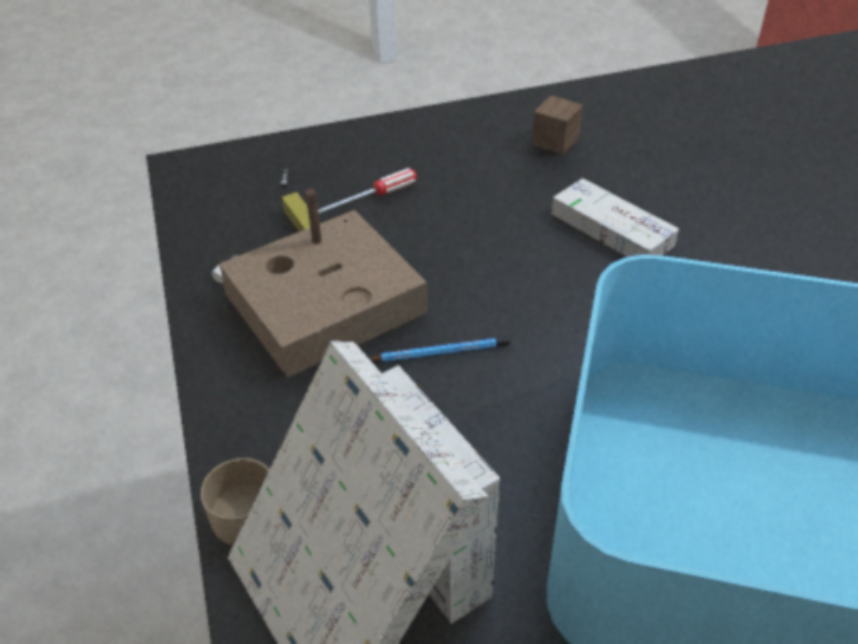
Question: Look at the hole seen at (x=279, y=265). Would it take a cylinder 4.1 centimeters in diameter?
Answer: no

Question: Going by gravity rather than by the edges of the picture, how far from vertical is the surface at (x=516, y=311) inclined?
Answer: 90°

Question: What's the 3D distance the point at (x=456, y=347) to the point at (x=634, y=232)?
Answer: 23.8 centimeters

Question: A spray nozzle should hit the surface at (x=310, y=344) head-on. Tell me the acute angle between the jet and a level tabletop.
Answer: 1°

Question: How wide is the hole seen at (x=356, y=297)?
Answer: 2.8 centimeters

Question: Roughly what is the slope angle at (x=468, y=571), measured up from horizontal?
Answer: 90°

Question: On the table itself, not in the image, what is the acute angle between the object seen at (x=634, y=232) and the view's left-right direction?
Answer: 46°

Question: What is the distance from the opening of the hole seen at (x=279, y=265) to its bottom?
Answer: 1.9 centimeters

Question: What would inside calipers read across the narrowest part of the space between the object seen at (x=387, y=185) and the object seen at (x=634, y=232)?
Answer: 16.2 centimeters

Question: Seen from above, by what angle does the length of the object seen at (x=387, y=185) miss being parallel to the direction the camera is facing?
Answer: 58°

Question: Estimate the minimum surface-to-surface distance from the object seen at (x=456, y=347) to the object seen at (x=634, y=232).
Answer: 17.9 centimeters

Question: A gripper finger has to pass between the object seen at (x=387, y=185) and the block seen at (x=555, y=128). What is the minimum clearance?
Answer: 16.0 centimeters

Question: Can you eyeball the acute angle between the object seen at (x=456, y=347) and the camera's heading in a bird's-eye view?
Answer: 82°

